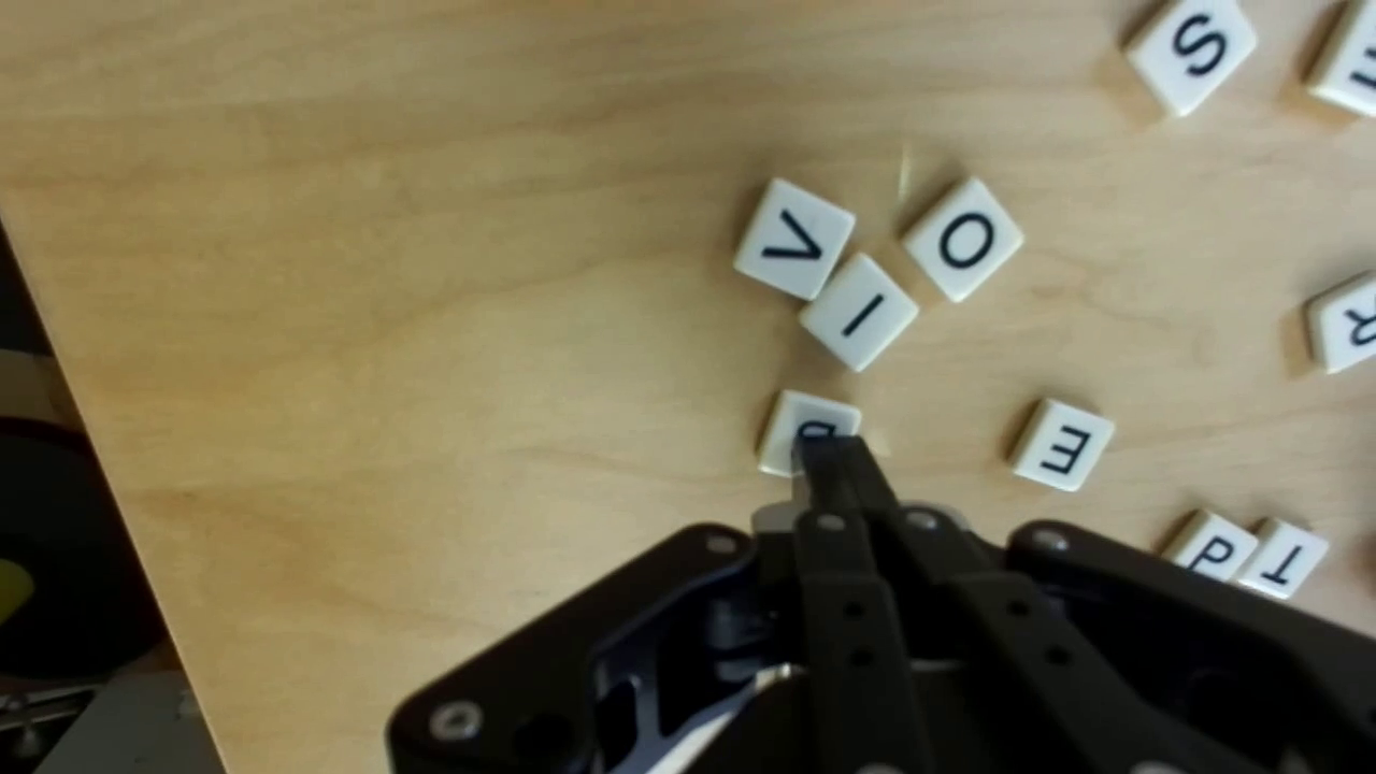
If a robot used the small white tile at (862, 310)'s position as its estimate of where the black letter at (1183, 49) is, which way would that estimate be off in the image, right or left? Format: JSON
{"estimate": "left"}
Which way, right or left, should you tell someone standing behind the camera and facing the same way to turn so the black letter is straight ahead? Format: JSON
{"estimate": "right"}
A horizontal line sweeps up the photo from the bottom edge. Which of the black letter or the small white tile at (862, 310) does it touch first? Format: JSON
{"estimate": "the small white tile"}
